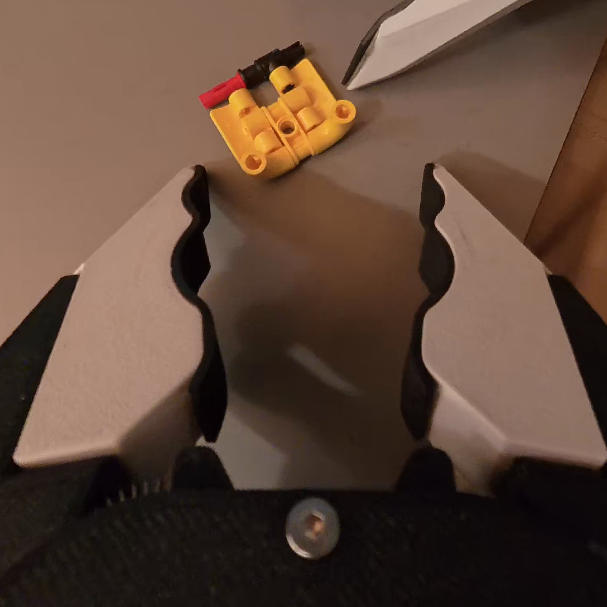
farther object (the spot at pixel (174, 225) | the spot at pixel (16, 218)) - the spot at pixel (16, 218)
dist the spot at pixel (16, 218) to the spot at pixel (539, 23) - 19.4 centimetres
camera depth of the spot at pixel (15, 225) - 14.9 centimetres
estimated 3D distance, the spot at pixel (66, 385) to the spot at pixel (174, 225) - 4.4 centimetres
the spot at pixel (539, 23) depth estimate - 14.3 centimetres
